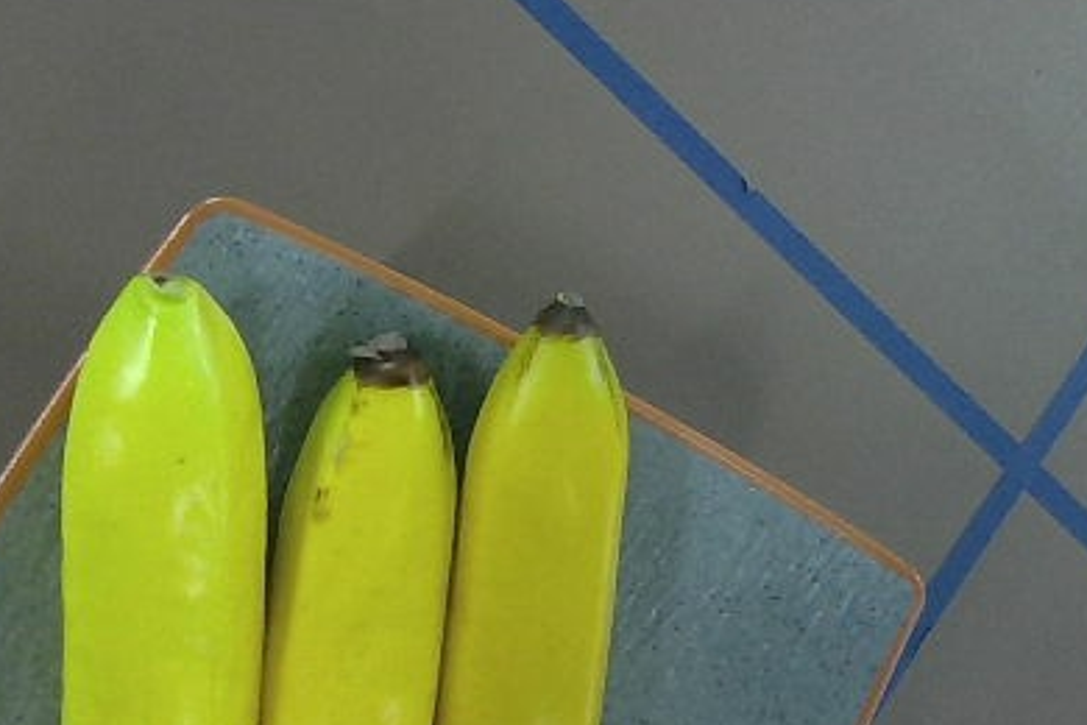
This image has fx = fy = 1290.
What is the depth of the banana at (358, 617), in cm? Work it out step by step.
Real size ~ 3.6 cm
Edges: (272, 609), (441, 625)
Size in the image = sqrt((441 - 272)**2 + (625 - 609)**2) = 170 px
Depth = focal length * real size / size in the image = 1290 * 3.6 / 170 = 27.3 cm
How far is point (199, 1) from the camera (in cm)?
33.7
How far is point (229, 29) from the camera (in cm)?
33.9
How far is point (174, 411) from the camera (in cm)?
24.9
